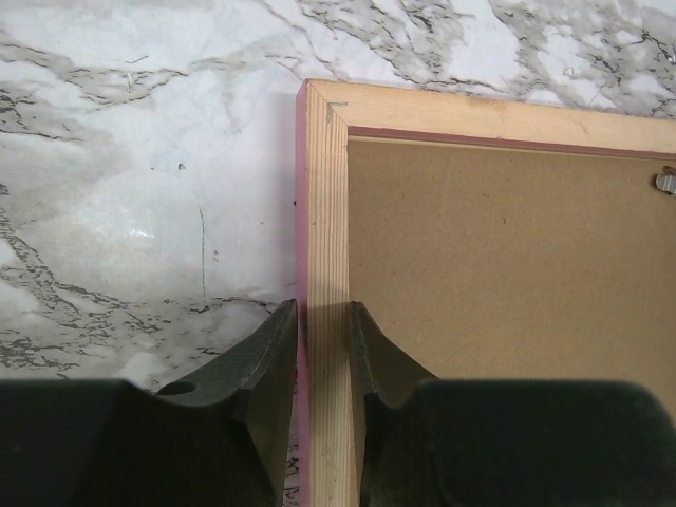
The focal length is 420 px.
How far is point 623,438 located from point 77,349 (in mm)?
156

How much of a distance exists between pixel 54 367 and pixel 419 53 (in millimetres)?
180

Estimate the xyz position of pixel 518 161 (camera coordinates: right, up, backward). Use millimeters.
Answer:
(74, 41, -172)

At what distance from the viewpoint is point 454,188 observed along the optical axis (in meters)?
0.165

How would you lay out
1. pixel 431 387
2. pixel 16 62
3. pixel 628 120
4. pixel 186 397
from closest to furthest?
pixel 431 387 → pixel 186 397 → pixel 16 62 → pixel 628 120

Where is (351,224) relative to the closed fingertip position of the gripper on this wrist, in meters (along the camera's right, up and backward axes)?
(0.010, 0.031, -0.005)

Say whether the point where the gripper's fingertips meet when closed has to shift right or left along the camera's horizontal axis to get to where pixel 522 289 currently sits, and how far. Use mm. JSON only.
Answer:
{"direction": "right", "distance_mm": 84}

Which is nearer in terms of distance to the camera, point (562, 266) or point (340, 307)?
point (340, 307)

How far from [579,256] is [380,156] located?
10.3 centimetres

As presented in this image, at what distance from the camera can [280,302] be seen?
159 millimetres

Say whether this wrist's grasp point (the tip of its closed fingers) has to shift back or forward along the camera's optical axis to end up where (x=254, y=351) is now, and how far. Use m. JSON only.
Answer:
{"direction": "back", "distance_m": 0.052}

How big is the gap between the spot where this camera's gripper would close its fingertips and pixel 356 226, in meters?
0.034

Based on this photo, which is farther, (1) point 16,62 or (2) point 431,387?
(1) point 16,62

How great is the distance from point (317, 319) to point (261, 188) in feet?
0.175

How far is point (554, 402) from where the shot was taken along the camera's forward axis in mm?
33

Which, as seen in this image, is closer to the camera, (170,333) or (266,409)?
(266,409)

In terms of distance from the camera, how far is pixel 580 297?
18.6 cm

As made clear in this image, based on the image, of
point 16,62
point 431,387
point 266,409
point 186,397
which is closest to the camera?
point 431,387

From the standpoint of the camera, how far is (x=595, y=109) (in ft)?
0.653

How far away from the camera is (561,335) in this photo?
0.183 meters

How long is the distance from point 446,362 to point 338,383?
0.050 meters

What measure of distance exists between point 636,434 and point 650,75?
24.6cm

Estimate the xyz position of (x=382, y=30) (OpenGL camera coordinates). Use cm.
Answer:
(1.7, 9.2, -16.5)

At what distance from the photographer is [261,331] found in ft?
0.371

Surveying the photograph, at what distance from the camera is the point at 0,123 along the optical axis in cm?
13.0

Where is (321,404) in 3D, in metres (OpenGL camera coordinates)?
(-0.007, -0.051, -0.144)

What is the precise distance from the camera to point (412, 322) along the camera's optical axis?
0.163 metres
